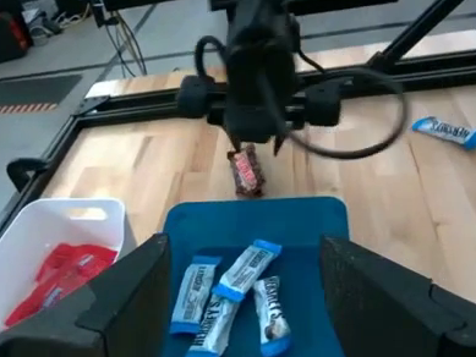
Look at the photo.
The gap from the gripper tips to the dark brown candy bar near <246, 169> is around 42.5 cm.
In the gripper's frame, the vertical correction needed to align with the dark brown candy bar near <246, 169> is 11.1 cm down.
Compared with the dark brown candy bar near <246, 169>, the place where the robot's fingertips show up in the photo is lower.
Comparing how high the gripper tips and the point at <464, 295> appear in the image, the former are higher.
